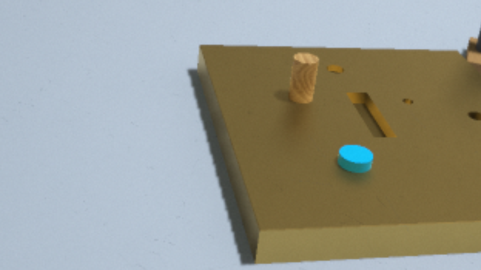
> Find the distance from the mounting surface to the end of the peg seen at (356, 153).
0.6 cm
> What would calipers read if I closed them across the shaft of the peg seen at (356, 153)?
1.8 cm
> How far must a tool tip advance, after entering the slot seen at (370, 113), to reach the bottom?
0.8 cm
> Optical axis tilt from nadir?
60 deg
